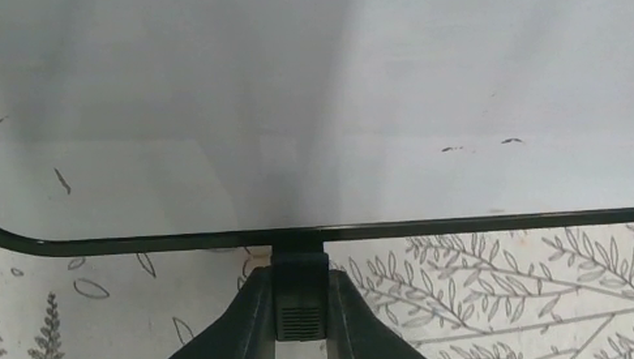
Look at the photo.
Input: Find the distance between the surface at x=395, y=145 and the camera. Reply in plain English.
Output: From where the picture was taken, the surface at x=395, y=145 is about 11.5 centimetres away.
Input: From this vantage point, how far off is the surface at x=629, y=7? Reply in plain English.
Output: In this image, the depth of the surface at x=629, y=7 is roughly 9.5 centimetres.
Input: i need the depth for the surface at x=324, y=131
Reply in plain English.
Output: Measured from the camera, the surface at x=324, y=131 is 11.0 centimetres away.
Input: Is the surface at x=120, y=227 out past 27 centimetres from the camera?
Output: Nope.
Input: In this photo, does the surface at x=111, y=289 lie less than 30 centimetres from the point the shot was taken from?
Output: Yep.
